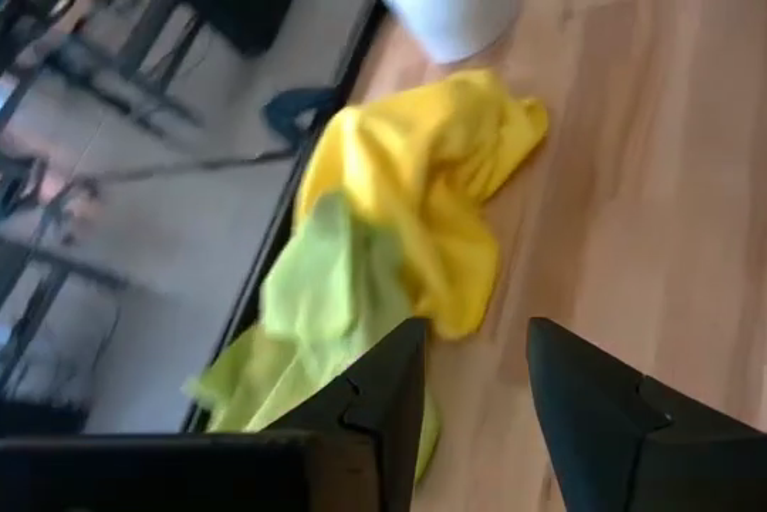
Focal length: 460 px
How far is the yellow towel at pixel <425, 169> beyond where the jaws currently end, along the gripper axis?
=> 20 centimeters.
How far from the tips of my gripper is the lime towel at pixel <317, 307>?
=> 20 centimeters.
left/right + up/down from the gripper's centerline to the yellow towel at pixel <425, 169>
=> Left: 2 centimeters, up: 1 centimeter.
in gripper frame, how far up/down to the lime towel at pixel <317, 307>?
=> You'd move 7 centimeters down.
